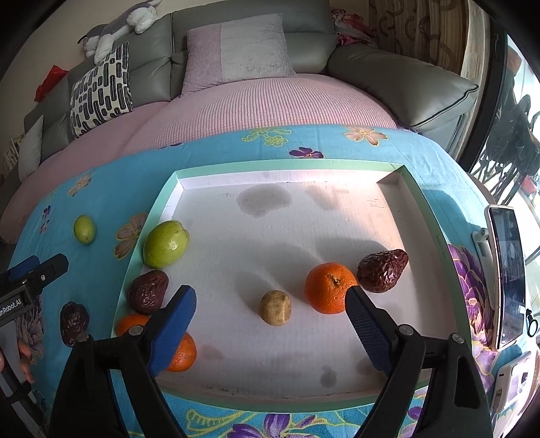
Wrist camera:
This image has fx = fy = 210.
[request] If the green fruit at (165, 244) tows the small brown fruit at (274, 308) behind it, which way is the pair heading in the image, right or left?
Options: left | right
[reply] left
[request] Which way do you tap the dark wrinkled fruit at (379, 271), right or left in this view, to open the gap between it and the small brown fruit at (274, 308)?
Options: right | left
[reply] right
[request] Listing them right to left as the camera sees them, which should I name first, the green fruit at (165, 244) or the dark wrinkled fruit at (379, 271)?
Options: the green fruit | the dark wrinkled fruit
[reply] the dark wrinkled fruit
